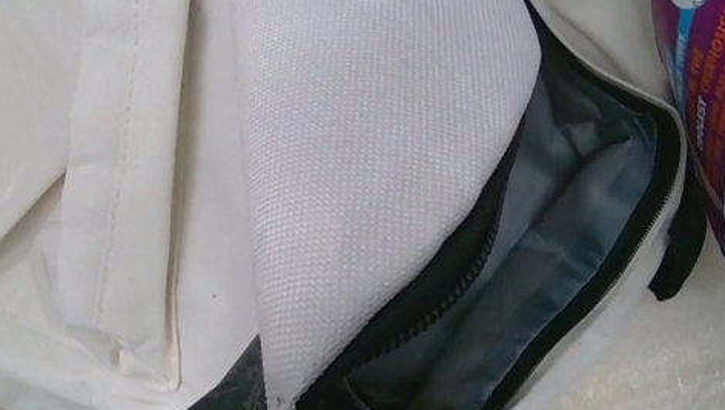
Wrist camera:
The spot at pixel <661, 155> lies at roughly 0.29 m from the camera.
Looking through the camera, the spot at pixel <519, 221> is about 0.31 m away.
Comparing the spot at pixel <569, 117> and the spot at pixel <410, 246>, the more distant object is the spot at pixel <569, 117>.
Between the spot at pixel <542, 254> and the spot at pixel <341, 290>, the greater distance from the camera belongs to the spot at pixel <542, 254>.
